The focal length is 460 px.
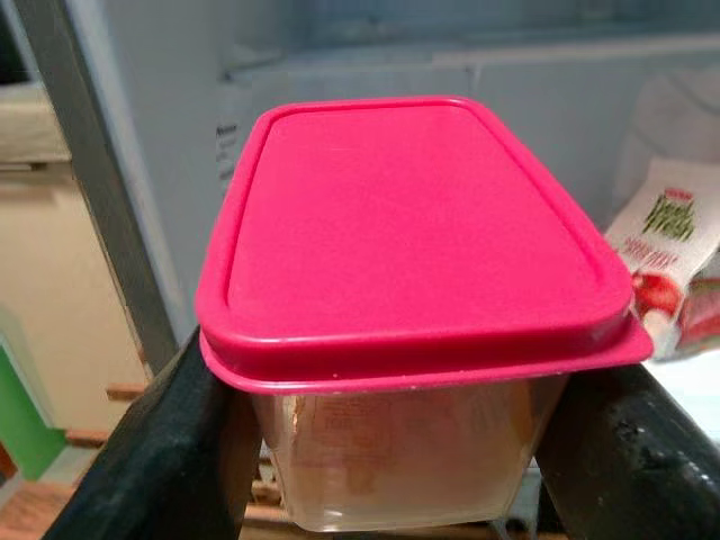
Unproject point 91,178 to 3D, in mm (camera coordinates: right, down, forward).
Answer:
(-126, -41, 216)

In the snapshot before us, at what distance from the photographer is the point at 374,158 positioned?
0.318 ft

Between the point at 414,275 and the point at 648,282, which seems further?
the point at 648,282

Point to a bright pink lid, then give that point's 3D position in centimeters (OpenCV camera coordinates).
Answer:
(411, 224), at (0.9, -0.7, 7.6)

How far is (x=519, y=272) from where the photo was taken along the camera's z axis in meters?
0.07

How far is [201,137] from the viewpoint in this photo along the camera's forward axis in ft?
0.84

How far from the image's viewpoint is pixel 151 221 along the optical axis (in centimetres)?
22.5

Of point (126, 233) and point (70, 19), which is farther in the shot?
point (126, 233)

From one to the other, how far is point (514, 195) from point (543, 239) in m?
0.01

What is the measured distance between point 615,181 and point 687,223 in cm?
10.6

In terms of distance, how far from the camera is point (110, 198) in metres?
0.22

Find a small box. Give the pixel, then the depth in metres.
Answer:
[411, 336], 0.056 metres

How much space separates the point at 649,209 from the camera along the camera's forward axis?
30.3cm

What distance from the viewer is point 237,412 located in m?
0.07

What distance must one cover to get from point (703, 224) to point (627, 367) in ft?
0.88

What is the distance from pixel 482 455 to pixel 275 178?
0.06 meters

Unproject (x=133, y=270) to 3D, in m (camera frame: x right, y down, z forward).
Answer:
(-0.118, 0.003, 0.240)

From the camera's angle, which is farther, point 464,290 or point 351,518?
point 351,518

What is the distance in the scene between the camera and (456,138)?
104 mm
